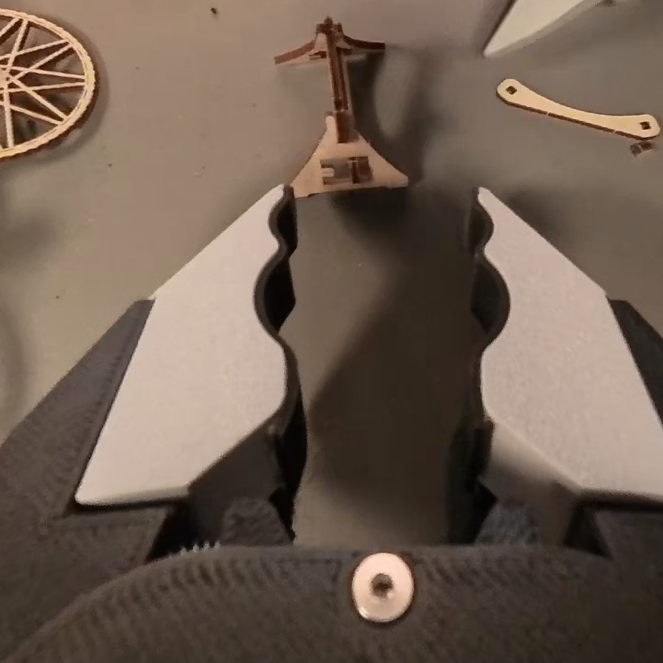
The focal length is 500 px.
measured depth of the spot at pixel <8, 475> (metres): 0.07
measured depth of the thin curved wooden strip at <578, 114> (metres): 0.16
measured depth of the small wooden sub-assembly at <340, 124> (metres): 0.14
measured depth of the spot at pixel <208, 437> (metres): 0.07
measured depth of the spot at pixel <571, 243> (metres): 0.15
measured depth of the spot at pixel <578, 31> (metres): 0.16
